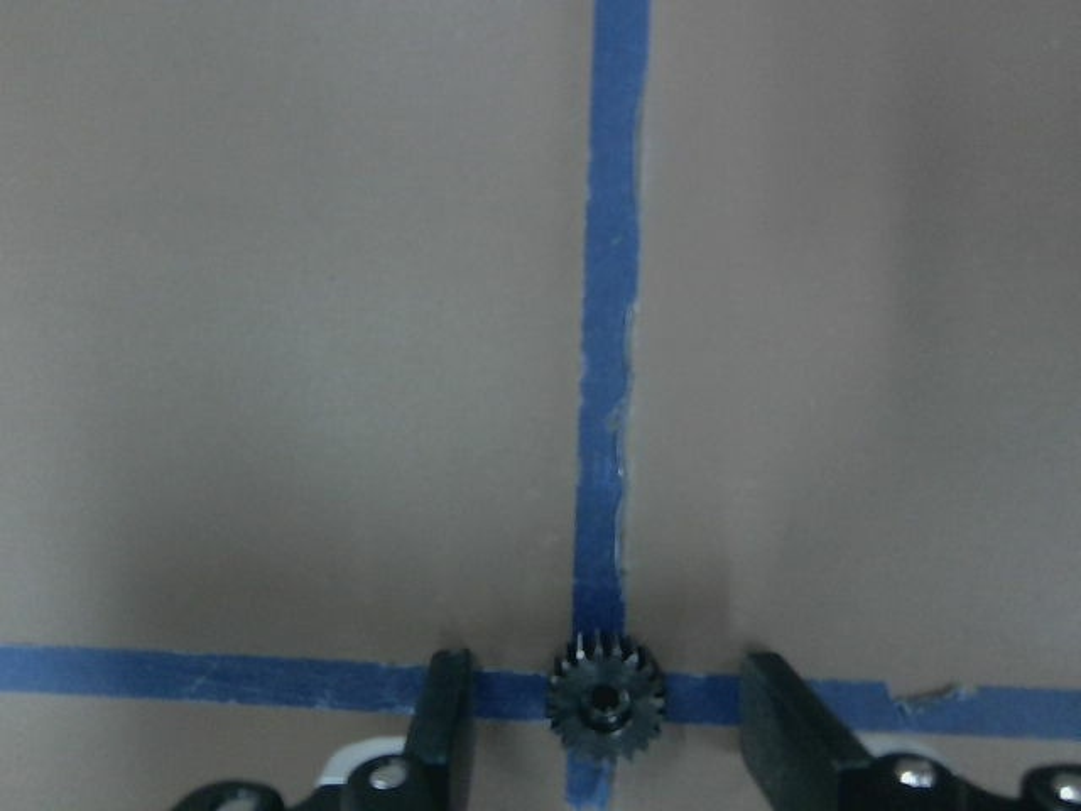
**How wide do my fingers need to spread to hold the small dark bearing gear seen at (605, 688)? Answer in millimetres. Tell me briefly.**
The width of the small dark bearing gear seen at (605, 688) is 21 millimetres.

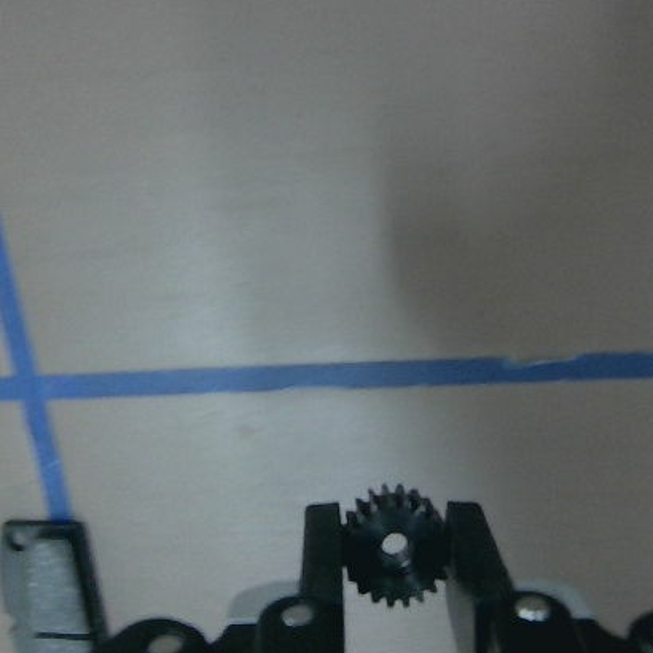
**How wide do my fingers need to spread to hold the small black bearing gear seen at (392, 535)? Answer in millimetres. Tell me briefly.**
The width of the small black bearing gear seen at (392, 535) is 20 millimetres.

